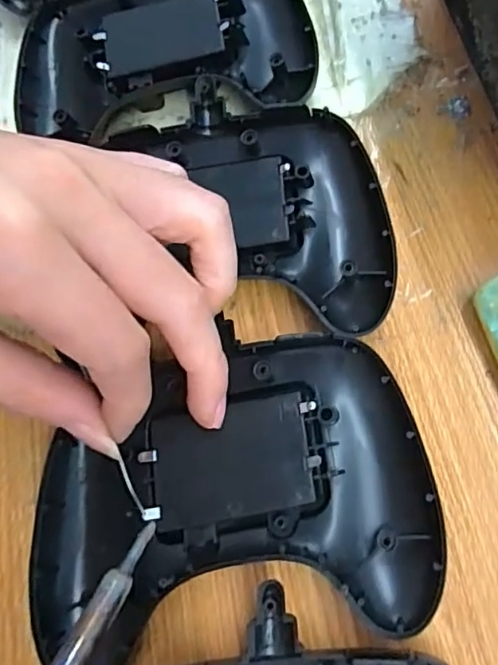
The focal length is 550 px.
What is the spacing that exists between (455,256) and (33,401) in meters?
0.145

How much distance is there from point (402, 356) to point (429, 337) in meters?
0.012

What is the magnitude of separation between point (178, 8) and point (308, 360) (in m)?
0.167

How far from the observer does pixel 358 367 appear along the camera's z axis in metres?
0.187

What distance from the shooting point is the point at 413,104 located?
21.1cm

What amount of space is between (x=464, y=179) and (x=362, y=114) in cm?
5.1

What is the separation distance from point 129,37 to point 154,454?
6.85 inches

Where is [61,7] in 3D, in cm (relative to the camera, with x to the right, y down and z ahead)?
(-8.0, -14.9, 25.2)

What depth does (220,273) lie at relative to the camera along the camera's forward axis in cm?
16.9

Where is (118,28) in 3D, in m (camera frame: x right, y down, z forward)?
(-0.054, -0.135, 0.241)

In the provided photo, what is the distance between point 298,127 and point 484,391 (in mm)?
122

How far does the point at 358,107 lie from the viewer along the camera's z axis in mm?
215

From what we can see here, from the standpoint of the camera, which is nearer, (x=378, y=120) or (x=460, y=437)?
(x=460, y=437)

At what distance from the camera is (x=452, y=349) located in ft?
0.617

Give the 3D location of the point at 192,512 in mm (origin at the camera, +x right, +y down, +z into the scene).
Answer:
(-14, 55, 190)

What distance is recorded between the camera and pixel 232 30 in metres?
0.225

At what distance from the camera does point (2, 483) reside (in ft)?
0.736

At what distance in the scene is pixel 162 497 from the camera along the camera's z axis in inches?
7.61

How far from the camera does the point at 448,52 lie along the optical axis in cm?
21.3
